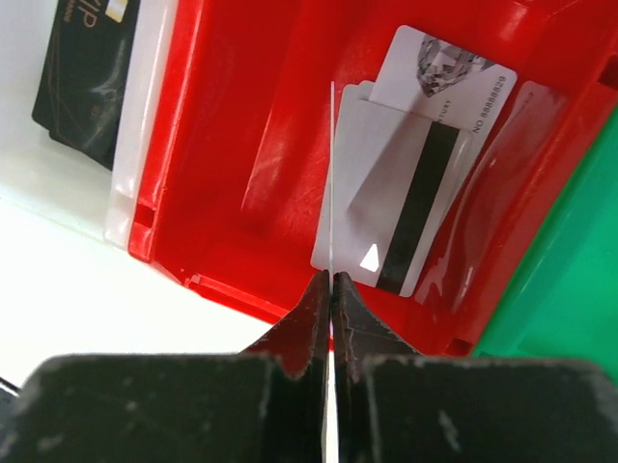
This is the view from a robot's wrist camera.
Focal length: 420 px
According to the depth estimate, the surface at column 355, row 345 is 3.2 inches from the camera.
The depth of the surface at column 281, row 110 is 7.6 inches.
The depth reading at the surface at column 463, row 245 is 6.3 inches.
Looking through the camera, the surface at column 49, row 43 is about 8.4 inches away.
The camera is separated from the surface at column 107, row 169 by 9.1 inches.
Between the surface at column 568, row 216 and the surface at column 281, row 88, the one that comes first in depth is the surface at column 568, row 216.
